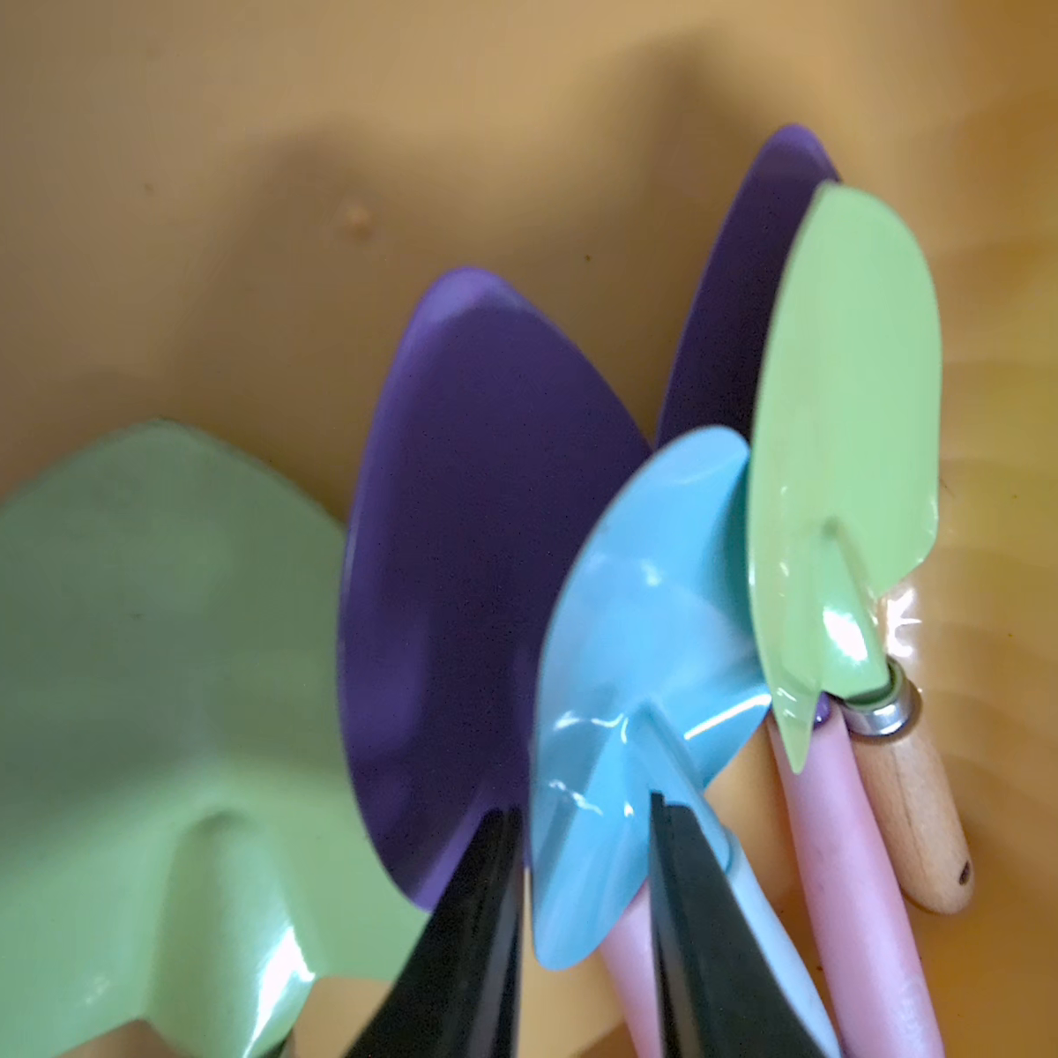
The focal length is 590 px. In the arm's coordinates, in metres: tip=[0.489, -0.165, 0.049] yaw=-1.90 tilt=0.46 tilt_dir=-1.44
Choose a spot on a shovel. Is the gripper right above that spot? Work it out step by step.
Shovel: at (131, 853)
Where the gripper would land: (577, 848)
Error right in the image: about -0.065 m
Error up in the image: about 0.003 m
Image right, in the arm's axes = (cos(yaw), sin(yaw)) = (cos(-1.90), sin(-1.90)) = (-0.323, -0.946)
Image up, in the arm's axes = (-sin(yaw), cos(yaw)) = (0.946, -0.323)
Move = error right * image right + error up * image up = -0.065 * (-0.323, -0.946) + 0.003 * (0.946, -0.323) = (0.024, 0.061) m
Target = tip + move = (0.489, -0.165) + (0.024, 0.061) = (0.513, -0.104) m
Length of the move = sqrt(0.024^2 + 0.061^2) = 0.066 m
Lined up (within 0.02 m)? 0.066 >= 0.02, so no
